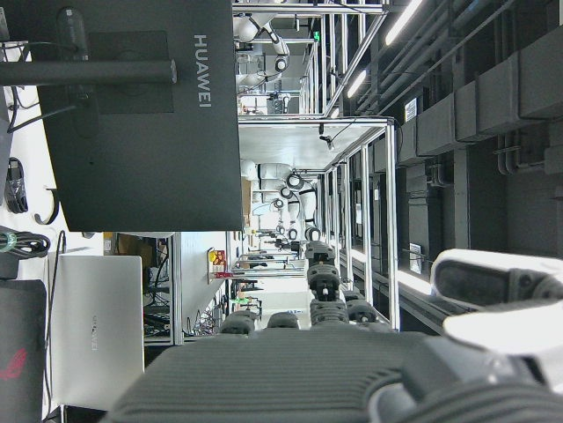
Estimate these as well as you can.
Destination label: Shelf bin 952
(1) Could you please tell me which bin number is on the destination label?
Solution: Bin 952
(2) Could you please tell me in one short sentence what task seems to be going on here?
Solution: No clear task is visible, though the camera is facing a workspace with robot arms.
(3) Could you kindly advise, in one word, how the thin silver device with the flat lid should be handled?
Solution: Gently
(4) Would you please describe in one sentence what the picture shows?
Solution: It is a sideways view of an indoor workspace with the back of a dark HUAWEI screen, a silver laptop-like device, cables, metal frames and several white robot arms, with a blurry grey ridged object in front.
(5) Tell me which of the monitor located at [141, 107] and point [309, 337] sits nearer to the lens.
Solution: Pretty sure it's point [309, 337].
